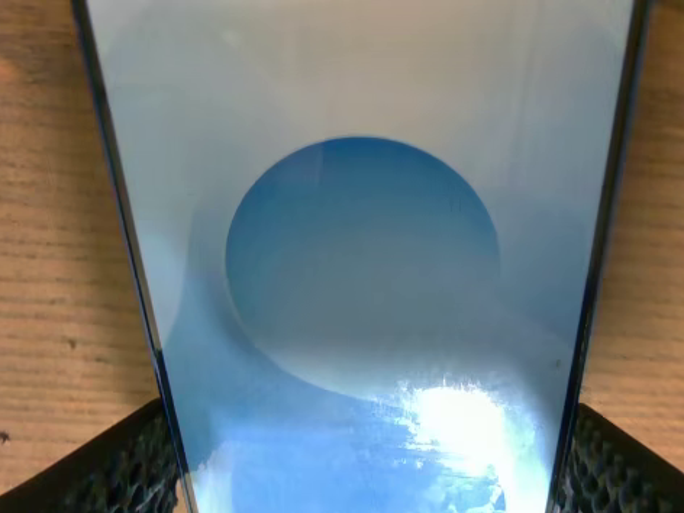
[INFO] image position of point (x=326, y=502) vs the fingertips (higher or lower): lower
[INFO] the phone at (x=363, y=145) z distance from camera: 7.3 centimeters
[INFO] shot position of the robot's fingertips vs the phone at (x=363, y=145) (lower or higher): lower
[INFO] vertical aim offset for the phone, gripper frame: up by 5.6 centimeters
